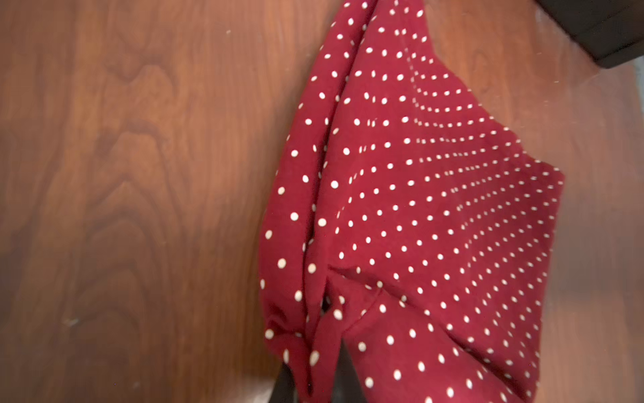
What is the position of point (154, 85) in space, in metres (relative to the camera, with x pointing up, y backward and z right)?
(0.048, -0.097, -0.071)

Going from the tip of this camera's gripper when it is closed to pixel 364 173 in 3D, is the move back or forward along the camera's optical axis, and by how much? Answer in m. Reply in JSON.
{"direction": "forward", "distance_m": 0.029}

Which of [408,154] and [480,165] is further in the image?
[480,165]

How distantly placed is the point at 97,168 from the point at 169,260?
0.137ft

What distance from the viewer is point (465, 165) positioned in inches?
6.34

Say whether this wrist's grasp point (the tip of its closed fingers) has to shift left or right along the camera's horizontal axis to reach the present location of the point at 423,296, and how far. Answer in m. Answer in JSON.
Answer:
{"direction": "right", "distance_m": 0.057}

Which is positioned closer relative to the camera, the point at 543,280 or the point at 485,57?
the point at 543,280

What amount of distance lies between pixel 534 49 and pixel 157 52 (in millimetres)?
356

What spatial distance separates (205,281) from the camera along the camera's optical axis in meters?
0.10

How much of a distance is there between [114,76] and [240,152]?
55mm

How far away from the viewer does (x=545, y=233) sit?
17.3cm

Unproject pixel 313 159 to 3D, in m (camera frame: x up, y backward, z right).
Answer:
(0.021, -0.111, -0.002)

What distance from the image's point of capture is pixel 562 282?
19.9cm

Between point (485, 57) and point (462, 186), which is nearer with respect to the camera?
point (462, 186)

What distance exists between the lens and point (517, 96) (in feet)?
0.72

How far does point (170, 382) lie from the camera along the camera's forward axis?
0.09 meters

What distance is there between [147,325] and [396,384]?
10.5 centimetres

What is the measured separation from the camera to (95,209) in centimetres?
8.3

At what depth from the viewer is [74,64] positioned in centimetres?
8.6

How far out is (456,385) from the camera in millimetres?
109

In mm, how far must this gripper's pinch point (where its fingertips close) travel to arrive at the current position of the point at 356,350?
19

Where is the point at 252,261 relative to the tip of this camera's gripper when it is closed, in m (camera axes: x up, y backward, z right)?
(0.025, -0.011, -0.031)

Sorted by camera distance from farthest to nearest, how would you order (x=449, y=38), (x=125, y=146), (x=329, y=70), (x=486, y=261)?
1. (x=449, y=38)
2. (x=486, y=261)
3. (x=329, y=70)
4. (x=125, y=146)

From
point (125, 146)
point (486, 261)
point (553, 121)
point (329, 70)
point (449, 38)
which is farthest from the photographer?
point (553, 121)

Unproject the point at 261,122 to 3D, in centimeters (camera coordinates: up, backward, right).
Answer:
(4.0, -11.6, -2.9)

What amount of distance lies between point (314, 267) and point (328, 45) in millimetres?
114

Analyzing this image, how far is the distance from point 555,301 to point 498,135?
0.14 metres
